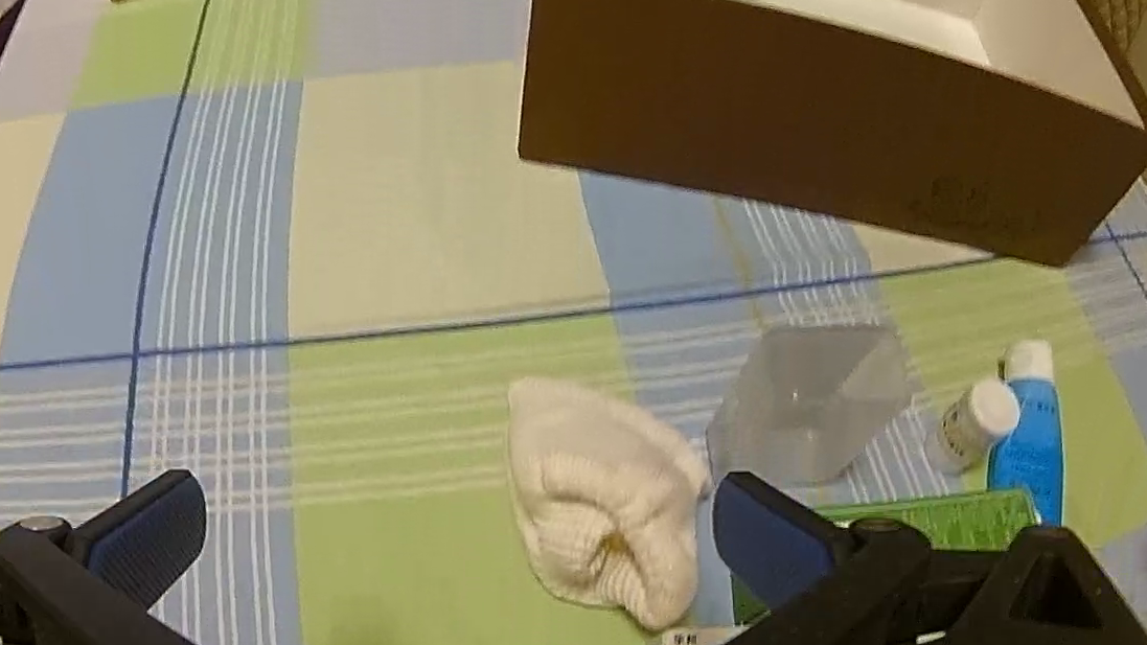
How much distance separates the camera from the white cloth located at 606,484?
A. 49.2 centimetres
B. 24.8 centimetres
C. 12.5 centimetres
B.
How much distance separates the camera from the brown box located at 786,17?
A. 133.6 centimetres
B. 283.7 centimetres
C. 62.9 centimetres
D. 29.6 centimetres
D.
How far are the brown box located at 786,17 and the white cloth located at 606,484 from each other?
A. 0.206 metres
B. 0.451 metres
A.
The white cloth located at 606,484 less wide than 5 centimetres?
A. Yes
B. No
B.
